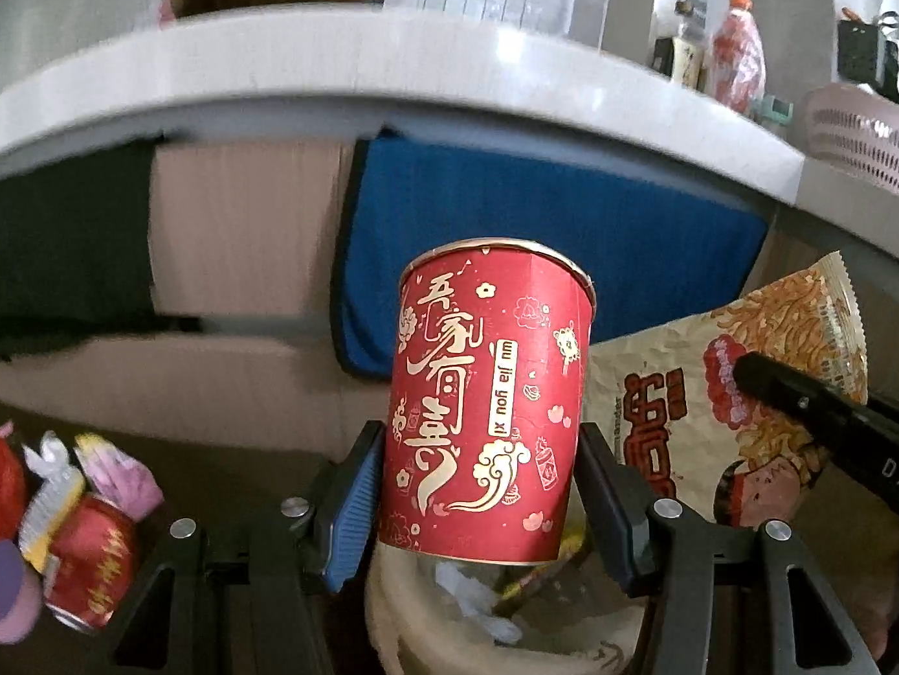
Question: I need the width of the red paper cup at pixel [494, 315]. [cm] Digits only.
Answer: 4.9

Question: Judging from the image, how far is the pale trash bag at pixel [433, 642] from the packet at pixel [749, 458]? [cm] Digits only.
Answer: 20.7

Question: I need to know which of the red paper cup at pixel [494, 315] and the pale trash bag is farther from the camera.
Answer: pale trash bag

